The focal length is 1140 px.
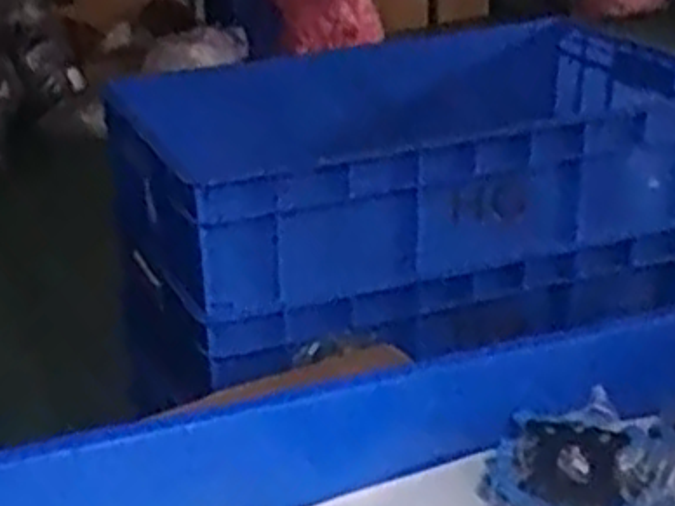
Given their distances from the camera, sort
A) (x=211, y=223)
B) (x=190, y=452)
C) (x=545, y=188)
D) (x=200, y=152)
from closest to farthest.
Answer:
(x=190, y=452) < (x=211, y=223) < (x=545, y=188) < (x=200, y=152)

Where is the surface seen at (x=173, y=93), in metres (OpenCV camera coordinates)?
(-0.191, -0.187, 1.318)

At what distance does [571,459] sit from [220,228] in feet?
1.295

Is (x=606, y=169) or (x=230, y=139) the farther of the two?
(x=230, y=139)

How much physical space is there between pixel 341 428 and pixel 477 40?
0.791 m

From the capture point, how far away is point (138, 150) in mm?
1287

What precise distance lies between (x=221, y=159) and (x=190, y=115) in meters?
0.062

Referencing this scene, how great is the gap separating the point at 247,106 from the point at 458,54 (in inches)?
11.17

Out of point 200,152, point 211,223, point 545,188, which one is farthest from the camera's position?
point 200,152

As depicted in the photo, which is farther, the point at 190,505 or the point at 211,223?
the point at 211,223

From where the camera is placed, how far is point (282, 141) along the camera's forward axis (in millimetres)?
1368

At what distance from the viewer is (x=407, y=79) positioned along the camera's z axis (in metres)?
1.419

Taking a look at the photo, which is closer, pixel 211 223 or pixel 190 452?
pixel 190 452

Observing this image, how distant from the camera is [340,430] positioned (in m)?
0.792

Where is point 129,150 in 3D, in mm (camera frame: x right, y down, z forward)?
(-244, -121, 1326)

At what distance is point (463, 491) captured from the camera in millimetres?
776

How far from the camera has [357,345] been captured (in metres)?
1.100

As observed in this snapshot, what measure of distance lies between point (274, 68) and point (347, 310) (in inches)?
15.51

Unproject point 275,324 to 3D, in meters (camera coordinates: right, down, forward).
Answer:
(-0.059, 0.068, 1.081)

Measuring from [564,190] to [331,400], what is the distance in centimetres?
48.6

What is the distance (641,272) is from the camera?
1230mm

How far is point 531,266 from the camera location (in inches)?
46.42

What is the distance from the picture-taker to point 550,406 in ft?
2.820
